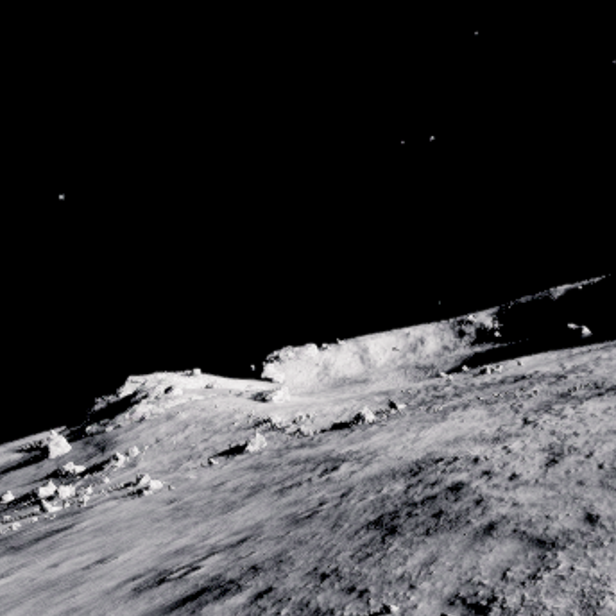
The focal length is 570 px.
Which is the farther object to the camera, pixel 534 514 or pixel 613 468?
pixel 613 468

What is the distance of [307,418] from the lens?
70.9 metres

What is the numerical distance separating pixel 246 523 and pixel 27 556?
11.8 meters

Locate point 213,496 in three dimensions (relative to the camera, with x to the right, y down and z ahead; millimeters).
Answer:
(-4049, 8927, 29058)

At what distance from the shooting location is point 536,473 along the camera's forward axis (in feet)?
45.2

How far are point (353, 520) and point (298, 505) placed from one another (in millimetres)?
5080

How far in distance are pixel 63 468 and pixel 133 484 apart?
2642 centimetres

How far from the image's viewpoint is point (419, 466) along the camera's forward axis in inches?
809

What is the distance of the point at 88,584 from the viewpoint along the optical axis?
1636 cm

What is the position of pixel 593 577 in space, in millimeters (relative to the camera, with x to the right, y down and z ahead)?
(3589, 3381, 6807)

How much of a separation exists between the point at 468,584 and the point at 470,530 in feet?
8.94

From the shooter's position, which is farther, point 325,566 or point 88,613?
point 88,613

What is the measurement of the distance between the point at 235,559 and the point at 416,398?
53.9m

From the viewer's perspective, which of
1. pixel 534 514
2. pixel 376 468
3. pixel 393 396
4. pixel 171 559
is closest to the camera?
pixel 534 514

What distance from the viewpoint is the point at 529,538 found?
9.10 meters

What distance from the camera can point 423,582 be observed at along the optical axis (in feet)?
28.3

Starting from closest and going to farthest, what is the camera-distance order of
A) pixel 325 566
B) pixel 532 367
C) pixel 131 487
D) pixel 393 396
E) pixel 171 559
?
pixel 325 566 → pixel 171 559 → pixel 131 487 → pixel 532 367 → pixel 393 396

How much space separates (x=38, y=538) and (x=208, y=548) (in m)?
19.4

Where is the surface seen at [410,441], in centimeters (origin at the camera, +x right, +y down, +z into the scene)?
(571, 712, 3036)

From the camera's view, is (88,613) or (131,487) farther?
(131,487)

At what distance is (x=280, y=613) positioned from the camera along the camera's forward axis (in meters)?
9.34

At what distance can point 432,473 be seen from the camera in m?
18.3

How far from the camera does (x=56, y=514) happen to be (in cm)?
4371
